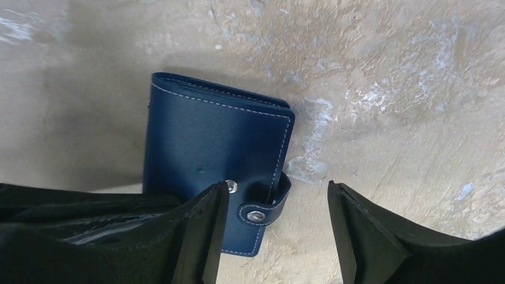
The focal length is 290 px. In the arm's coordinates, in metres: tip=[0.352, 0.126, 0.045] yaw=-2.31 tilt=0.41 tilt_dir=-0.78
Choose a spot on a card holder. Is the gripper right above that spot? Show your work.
Card holder: pixel (220, 128)
Where the gripper would land: (279, 170)
Offset right in the image ≈ -0.029 m
Offset up in the image ≈ 0.026 m
Image right, in the arm's axes = (cos(yaw), sin(yaw)) = (cos(-2.31), sin(-2.31)) = (-0.674, -0.739)
Image up, in the arm's axes = (-sin(yaw), cos(yaw)) = (0.739, -0.674)
Move = offset right · image right + offset up · image up = -0.029 · (-0.674, -0.739) + 0.026 · (0.739, -0.674) = (0.039, 0.004) m
Target = tip + move = (0.352, 0.126) + (0.039, 0.004) = (0.391, 0.130) m
Distance to move = √(0.039² + 0.004²) = 0.039 m
Lined up (within 0.02 m)? 0.039 ≥ 0.02, so no
